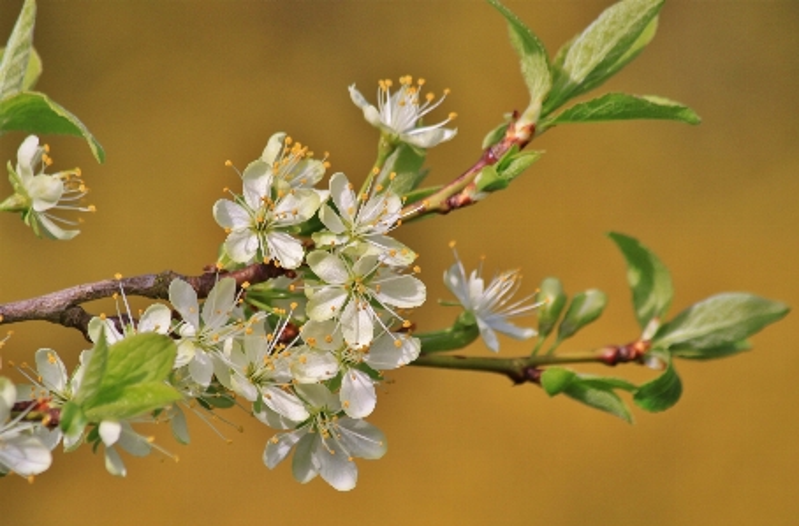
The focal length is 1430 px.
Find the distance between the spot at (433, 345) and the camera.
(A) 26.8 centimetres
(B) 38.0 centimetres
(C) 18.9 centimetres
(A)

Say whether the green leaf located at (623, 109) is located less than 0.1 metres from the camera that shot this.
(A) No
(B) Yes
(A)

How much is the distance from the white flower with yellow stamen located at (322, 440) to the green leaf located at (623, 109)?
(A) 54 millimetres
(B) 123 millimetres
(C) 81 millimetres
(C)

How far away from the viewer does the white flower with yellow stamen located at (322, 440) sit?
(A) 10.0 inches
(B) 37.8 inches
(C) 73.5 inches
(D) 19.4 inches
(A)

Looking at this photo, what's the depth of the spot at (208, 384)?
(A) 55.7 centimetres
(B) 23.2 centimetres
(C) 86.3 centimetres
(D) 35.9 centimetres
(B)

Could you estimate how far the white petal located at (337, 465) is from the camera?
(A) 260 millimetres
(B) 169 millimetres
(A)

